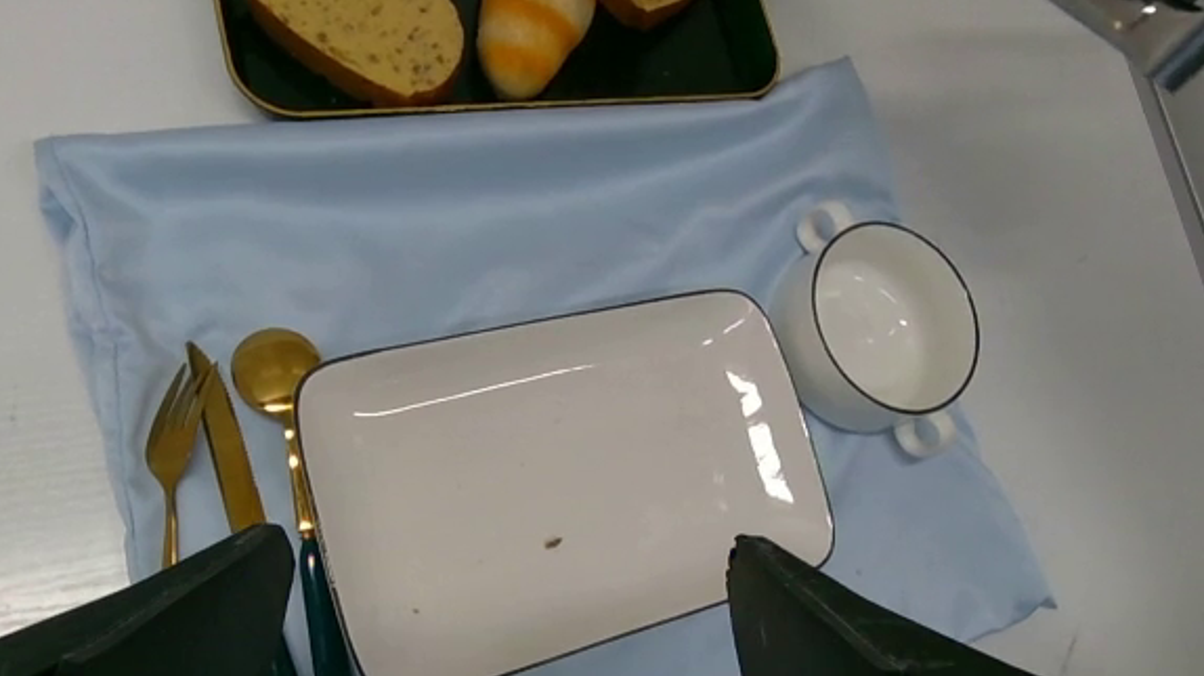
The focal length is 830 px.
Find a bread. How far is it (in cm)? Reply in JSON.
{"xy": [361, 13], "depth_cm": 40.5}
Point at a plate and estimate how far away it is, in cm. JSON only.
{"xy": [540, 490], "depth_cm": 39.5}
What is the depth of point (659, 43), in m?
0.486
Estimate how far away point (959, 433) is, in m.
0.484
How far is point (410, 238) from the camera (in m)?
0.410
